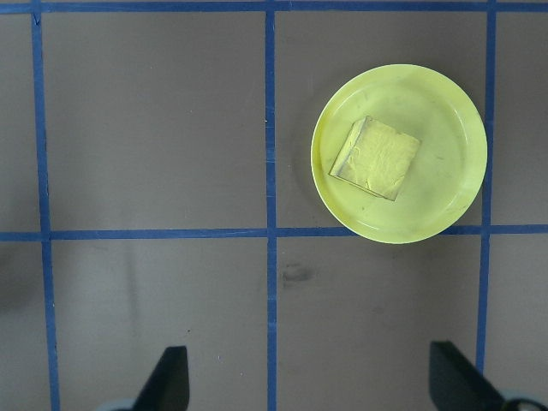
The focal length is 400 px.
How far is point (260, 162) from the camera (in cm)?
42.6
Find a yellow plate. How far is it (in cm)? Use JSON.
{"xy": [413, 98], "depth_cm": 42.1}
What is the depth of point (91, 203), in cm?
42.5
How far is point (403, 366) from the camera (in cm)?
45.0
